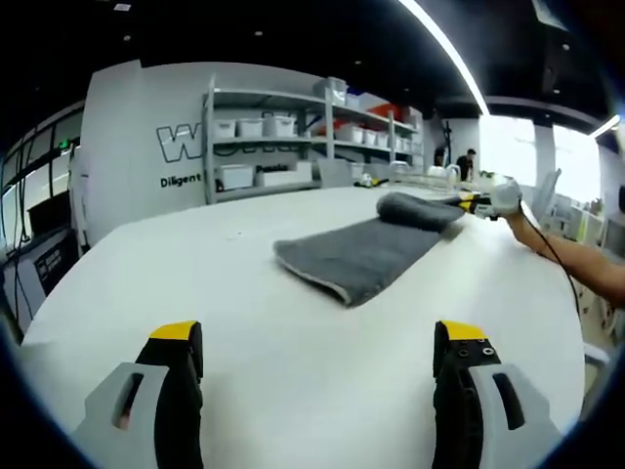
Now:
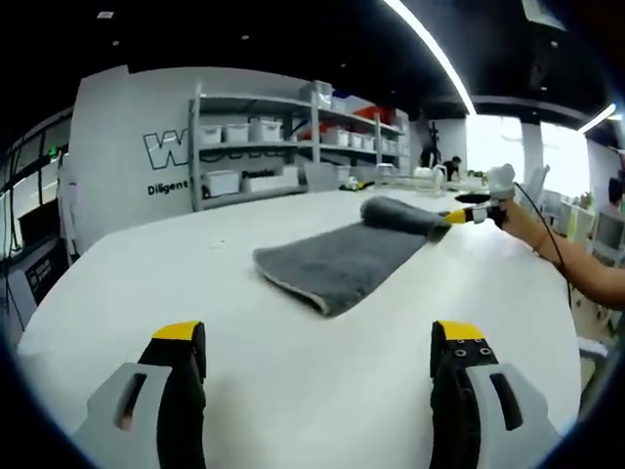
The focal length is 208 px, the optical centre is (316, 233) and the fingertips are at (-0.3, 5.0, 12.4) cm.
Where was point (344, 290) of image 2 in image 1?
[364, 282]
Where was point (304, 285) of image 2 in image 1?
[325, 276]
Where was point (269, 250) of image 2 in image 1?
[289, 242]
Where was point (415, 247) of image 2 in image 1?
[430, 244]
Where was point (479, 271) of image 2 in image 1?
[491, 270]
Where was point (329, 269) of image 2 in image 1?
[348, 262]
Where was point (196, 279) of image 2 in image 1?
[214, 270]
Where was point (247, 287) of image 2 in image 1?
[266, 279]
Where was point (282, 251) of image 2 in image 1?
[302, 244]
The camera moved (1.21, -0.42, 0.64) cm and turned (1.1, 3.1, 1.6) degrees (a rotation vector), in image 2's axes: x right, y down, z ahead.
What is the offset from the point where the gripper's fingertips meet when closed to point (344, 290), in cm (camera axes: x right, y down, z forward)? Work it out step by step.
In image 1: (364, 282)
Lens distortion: too large to triangulate
Depth ≈ 21.0 cm
Right of the camera ≈ 2.9 cm
Down from the camera ≈ 5.9 cm
From the fingertips = (right, down, depth) - fingertips = (2.9, 5.9, 21.0) - (-0.3, 5.0, 12.4) = (3.2, 0.9, 8.6) cm
Between the fingers? no
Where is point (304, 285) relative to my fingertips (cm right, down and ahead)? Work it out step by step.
In image 1: (325, 276)
Lens distortion: small
With the camera's turn undone = (325, 276) rotated by (-1.1, -3.1, -1.6) degrees = (315, 280)
Parallax in x = 315 - 304 = 11 px
Pixels from centre = 315 - 316 = -1 px
Depth = (focal length × move right - pixels from centre × move ahead) / parallax = (208 × 1.21 - (-1) × 0.64) / 11 = (251.68 - (-0.64)) / 11 = 252.32 / 11 = 22.9 cm
Right of the camera ≈ -1.4 cm
Down from the camera ≈ 5.9 cm
From the fingertips = (right, down, depth) - fingertips = (-1.4, 5.9, 22.9) - (-0.3, 5.0, 12.4) = (-1.1, 0.9, 10.5) cm
Between the fingers? no
